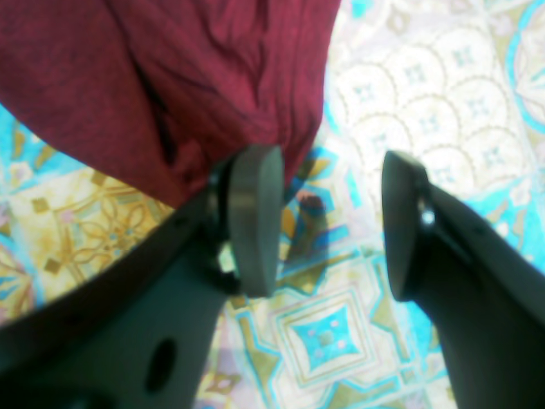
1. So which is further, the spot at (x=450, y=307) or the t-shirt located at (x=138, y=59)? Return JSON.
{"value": "t-shirt located at (x=138, y=59)"}
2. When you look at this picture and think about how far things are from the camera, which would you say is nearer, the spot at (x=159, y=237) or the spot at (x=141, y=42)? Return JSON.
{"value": "spot at (x=159, y=237)"}
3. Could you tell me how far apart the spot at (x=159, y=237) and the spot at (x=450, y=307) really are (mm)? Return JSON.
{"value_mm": 68}
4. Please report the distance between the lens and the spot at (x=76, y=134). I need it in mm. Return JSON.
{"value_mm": 194}
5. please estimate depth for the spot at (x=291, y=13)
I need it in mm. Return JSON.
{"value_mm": 181}
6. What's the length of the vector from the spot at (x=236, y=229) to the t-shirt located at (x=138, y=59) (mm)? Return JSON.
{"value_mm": 141}
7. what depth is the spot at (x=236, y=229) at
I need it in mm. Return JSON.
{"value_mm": 87}
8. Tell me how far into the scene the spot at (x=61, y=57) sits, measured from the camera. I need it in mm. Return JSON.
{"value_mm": 192}
